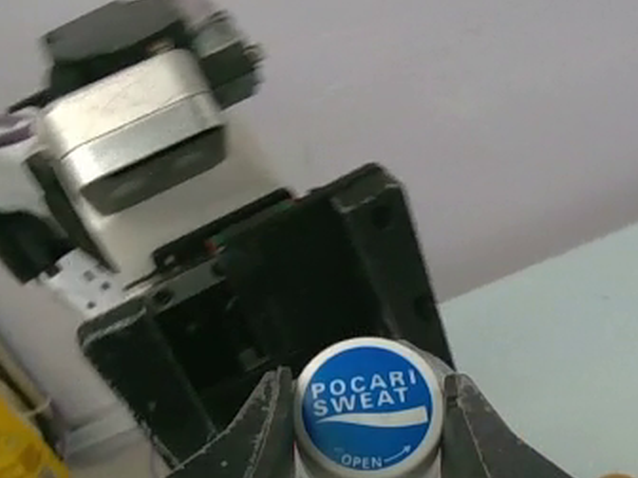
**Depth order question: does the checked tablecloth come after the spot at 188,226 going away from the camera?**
The camera can't see the checked tablecloth from here.

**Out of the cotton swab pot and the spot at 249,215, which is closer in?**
This photo doesn't show any cotton swab pot.

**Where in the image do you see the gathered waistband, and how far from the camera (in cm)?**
The camera can't see the gathered waistband from here.

**Is it the spot at 42,272 or the blue cap that's farther from the camera?**
The spot at 42,272 is further.

